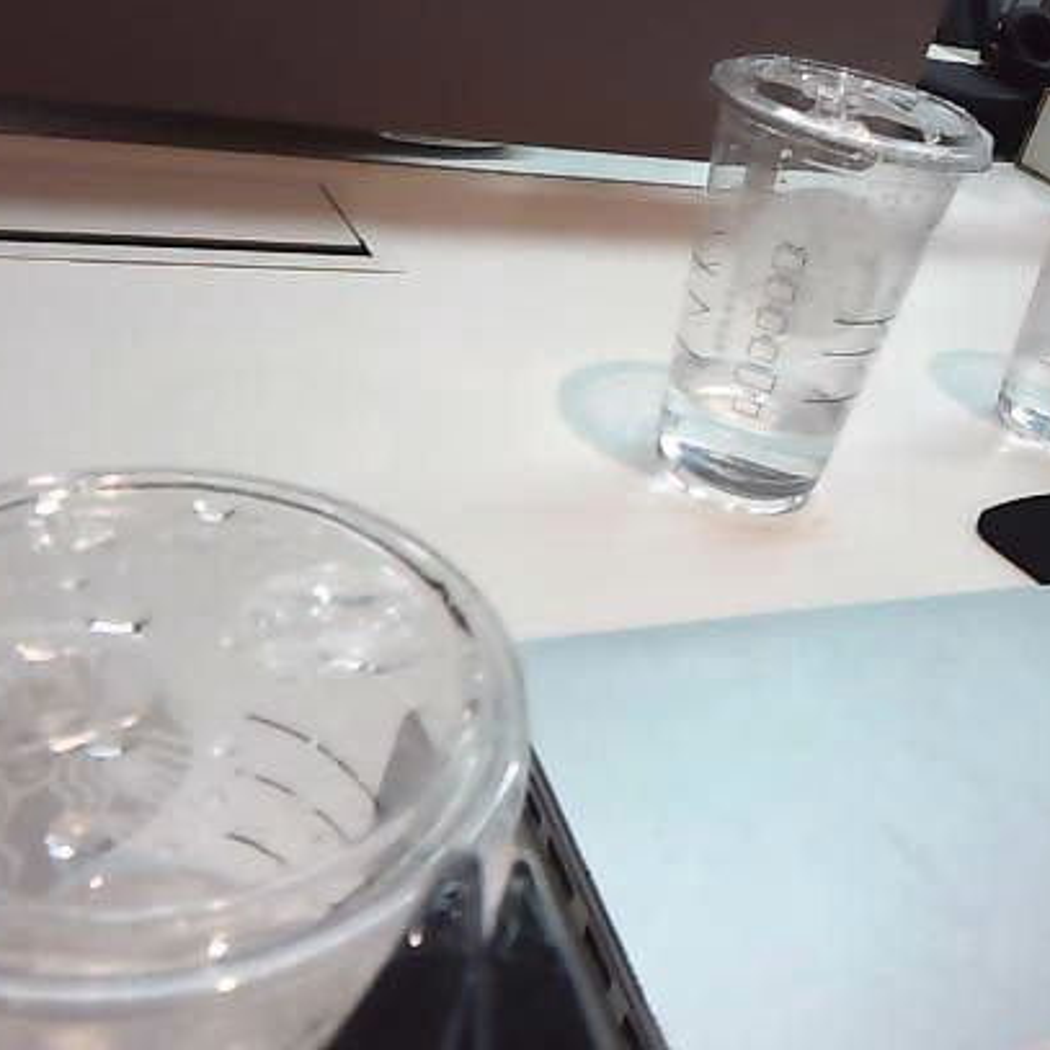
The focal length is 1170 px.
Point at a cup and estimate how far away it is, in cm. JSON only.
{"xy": [839, 161], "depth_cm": 36.2}
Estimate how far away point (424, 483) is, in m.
0.404
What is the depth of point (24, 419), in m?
0.384
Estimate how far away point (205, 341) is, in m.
0.458
